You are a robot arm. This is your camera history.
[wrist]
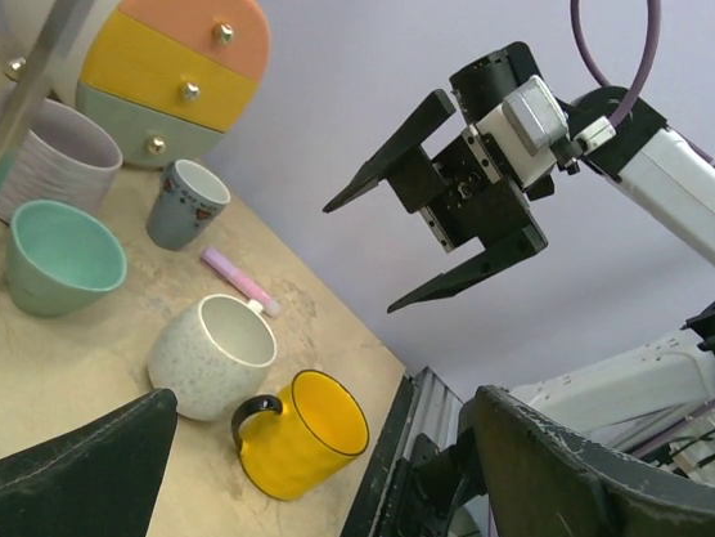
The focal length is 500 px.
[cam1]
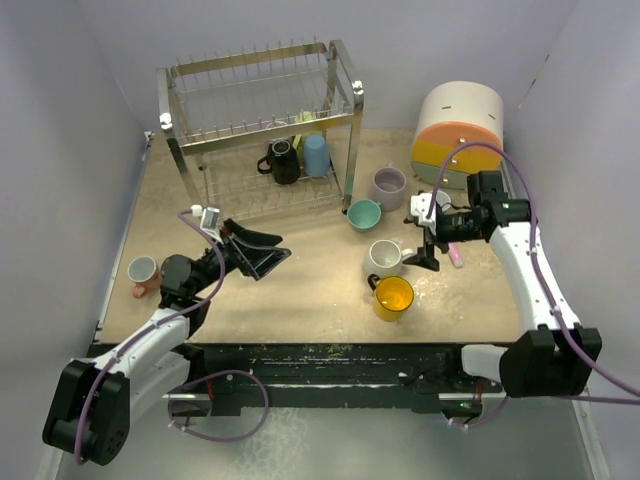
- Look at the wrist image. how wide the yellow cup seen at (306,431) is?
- Close to 0.116 metres.
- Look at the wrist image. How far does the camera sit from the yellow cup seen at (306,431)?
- Its depth is about 0.397 metres.
